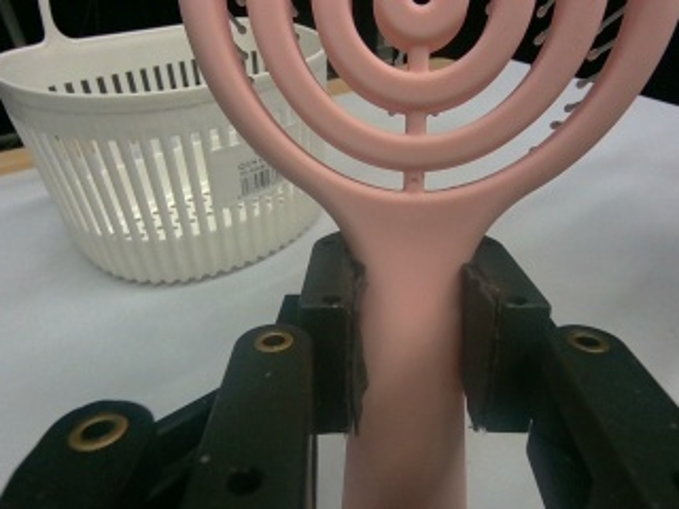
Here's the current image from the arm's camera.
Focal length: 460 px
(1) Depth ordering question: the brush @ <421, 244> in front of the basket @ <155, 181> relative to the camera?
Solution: yes
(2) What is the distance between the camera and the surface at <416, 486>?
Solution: around 8 centimetres
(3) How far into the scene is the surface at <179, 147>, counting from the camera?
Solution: around 20 centimetres
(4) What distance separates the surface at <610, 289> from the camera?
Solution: around 24 centimetres
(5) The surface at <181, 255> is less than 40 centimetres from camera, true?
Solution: yes
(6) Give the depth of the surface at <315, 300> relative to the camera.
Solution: around 7 centimetres
